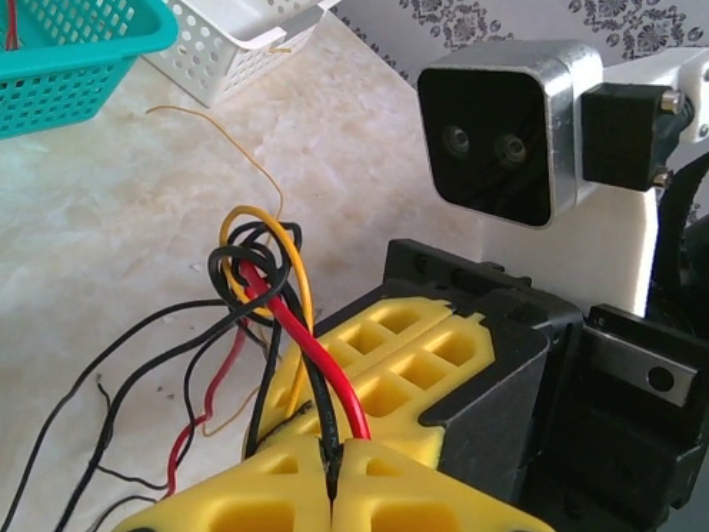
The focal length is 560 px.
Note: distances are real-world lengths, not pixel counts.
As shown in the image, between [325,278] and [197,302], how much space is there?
4.63 inches

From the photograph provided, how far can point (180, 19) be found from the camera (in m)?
0.463

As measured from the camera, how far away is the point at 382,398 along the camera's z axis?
0.126 meters

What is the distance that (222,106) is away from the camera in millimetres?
530

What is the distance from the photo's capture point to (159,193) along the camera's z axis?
435 mm

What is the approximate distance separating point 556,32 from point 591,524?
0.671 meters

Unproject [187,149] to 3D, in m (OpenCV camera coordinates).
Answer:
(-0.143, -0.100, 0.476)

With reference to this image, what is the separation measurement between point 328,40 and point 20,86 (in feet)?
1.425

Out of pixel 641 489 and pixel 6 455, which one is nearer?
pixel 641 489

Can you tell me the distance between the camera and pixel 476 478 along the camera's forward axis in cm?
12.6

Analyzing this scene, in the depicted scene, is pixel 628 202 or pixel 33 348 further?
pixel 33 348

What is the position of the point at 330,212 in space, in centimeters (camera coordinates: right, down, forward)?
(-2.2, -5.0, 52.3)

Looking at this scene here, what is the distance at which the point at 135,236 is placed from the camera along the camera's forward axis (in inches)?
15.84

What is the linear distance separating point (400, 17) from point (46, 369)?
65.7cm

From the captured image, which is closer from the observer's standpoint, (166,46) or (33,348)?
(33,348)

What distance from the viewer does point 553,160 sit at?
134mm

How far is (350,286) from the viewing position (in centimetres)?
48.3
